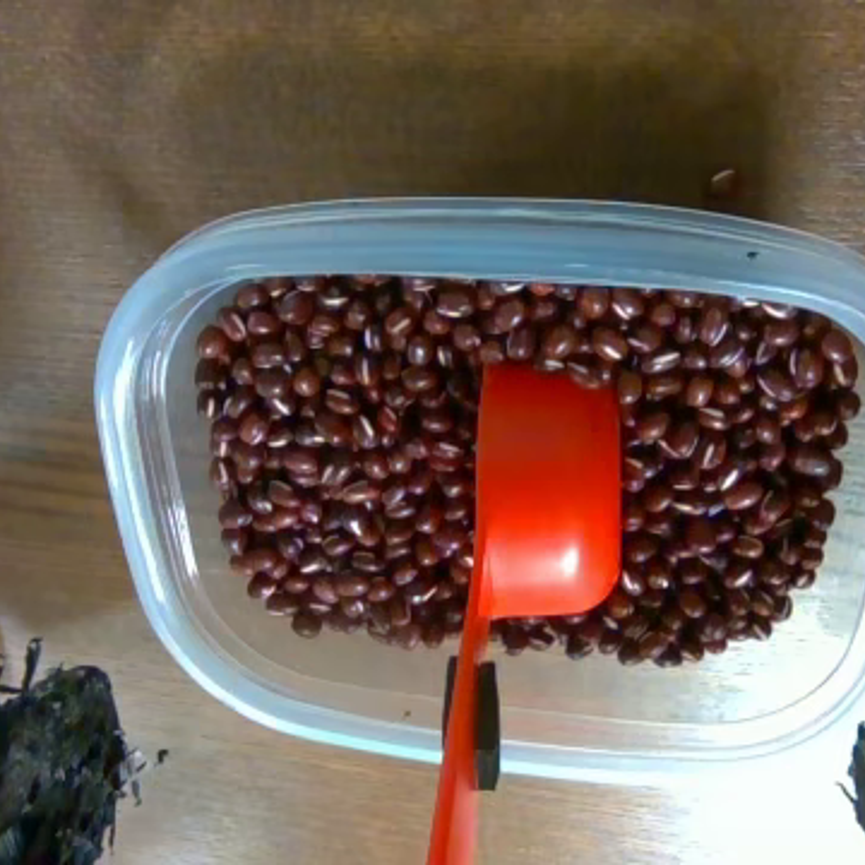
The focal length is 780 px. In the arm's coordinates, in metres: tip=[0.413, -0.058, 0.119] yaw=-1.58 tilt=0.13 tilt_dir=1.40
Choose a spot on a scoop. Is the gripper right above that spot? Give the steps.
Scoop: at (546, 436)
Spot straight below the gripper: (543, 486)
Gap right in the image ≈ 0.000 m
Gap up in the image ≈ 0.008 m
Image right, in the arm's axes = (cos(yaw), sin(yaw)) = (cos(-1.58), sin(-1.58)) = (-0.009, -1.000)
Image up, in the arm's axes = (-sin(yaw), cos(yaw)) = (1.000, -0.009)
Move = gap right * image right + gap up * image up = 0.000 * (-0.009, -1.000) + 0.008 * (1.000, -0.009) = (0.008, 0.000) m
New position = tip + move = (0.413, -0.058) + (0.008, 0.000) = (0.421, -0.058) m
Distance to move = sqrt(0.008^2 + 0.000^2) = 0.008 m
Lined up (within 0.02 m)? 0.008 < 0.02, so yes
